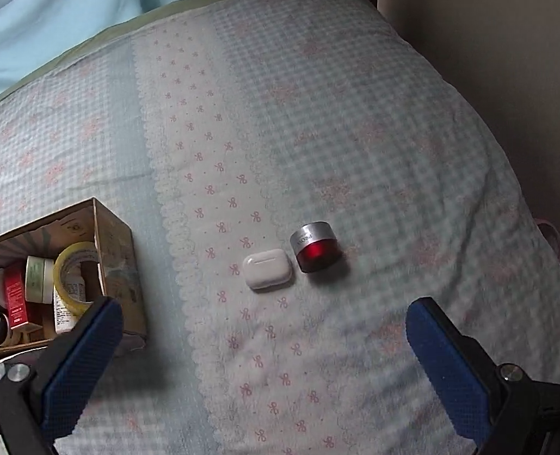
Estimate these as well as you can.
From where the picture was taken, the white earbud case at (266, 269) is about 41cm away.
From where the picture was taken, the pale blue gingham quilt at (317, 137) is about 48cm away.
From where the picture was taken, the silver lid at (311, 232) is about 39cm away.
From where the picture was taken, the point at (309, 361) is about 37cm away.
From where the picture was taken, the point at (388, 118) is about 47cm away.
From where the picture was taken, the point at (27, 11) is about 62cm away.
